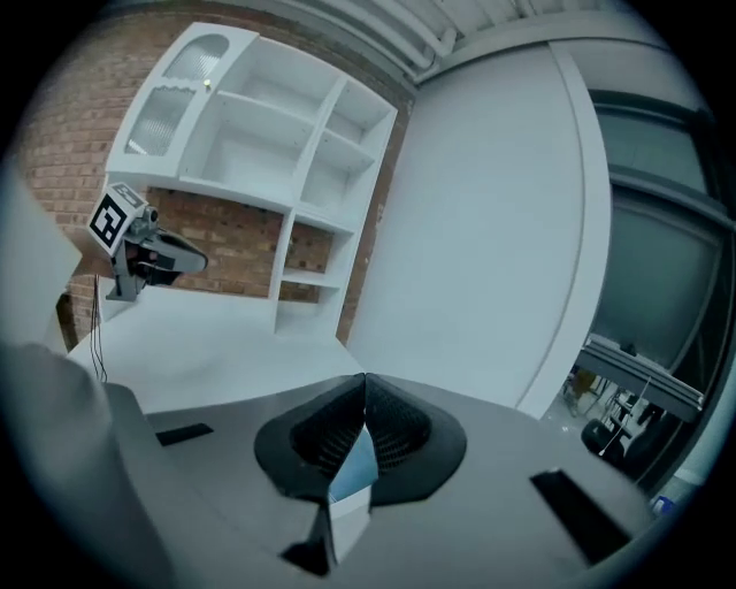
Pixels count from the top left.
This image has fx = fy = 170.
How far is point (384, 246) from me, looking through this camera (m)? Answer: 0.994 m
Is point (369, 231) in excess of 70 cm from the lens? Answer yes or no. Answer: yes
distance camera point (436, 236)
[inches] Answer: 29.0 in
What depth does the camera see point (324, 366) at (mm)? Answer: 598 mm
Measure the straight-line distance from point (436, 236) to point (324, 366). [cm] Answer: 71.7 cm
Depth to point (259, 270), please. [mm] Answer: 784 mm
